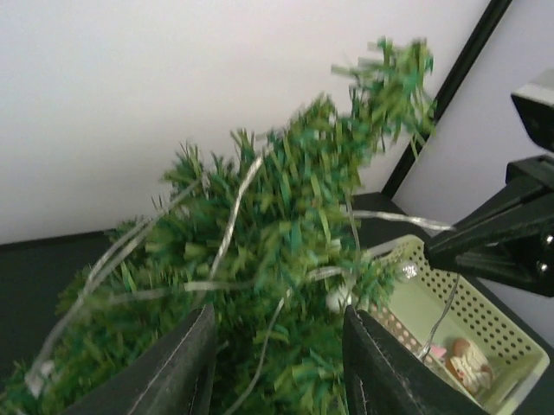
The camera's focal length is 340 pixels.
Can you tell how far point (48, 186) is from the camera? Use centimetres. A rough figure will do. Leave out the unit.
51
What is the true 3D distance from point (456, 329) to point (198, 397)? Use centimetres. A rough figure will do. Leave out the unit.
68
What's the range from the camera to point (456, 329)? Use centimetres. A rough figure will do. Leave out the unit.
63
Give me the direct distance from point (48, 186) to point (82, 102). Use centimetres. A rough figure will do. Leave out the unit.
15
How far away from the viewer does point (198, 397) sit? Use centimetres. A rough figure will do. Leave out the unit.
8
Find the depth of point (82, 102). Use centimetres. A rough figure will do. Leave out the unit.
46
How far away from the viewer does point (431, 295) sit? Use centimetres. A rough figure will do. Leave out the unit.
68
Point (69, 233) is less than 90 centimetres from camera, true? Reply YES or NO.
YES.
